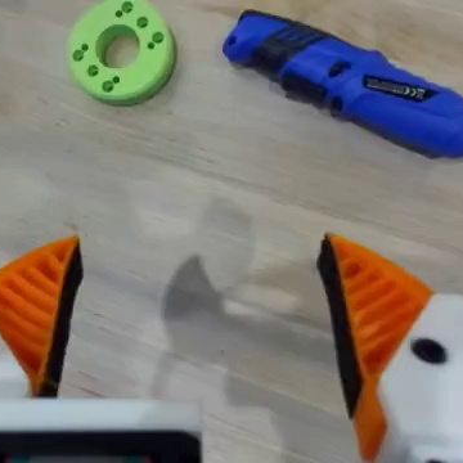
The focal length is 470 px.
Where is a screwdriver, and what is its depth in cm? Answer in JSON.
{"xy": [342, 76], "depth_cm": 34.5}
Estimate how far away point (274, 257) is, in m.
0.380
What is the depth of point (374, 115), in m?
0.347
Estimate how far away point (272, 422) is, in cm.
37.0
